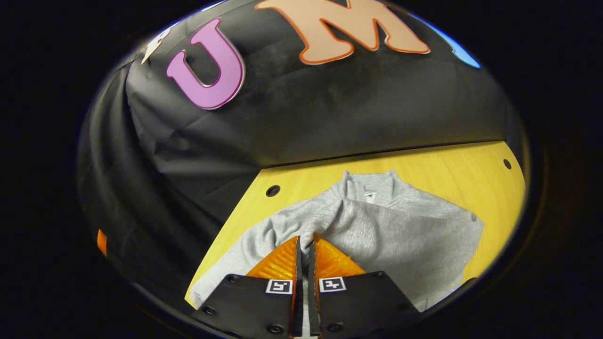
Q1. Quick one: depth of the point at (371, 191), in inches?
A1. 13.6 inches.

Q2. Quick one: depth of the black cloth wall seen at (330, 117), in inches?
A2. 14.9 inches.

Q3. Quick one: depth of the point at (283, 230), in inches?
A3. 13.3 inches.

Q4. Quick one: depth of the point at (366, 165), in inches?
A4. 17.2 inches.

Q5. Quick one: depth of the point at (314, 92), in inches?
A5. 12.9 inches.

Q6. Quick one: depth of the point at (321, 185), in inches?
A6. 18.0 inches.

